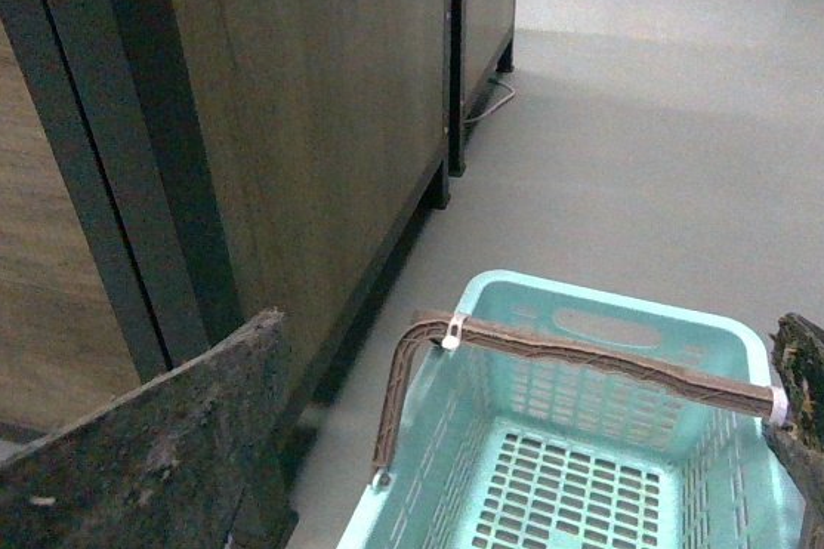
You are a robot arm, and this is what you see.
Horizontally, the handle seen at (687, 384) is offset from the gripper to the right.
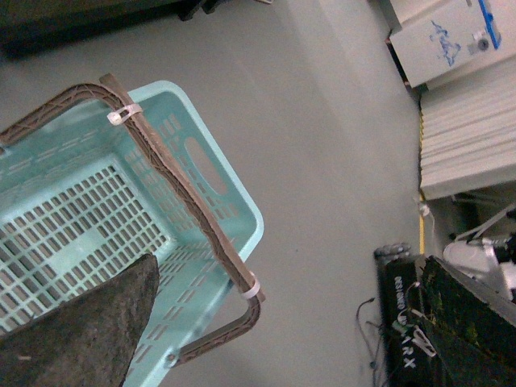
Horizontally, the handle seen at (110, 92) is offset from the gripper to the left.
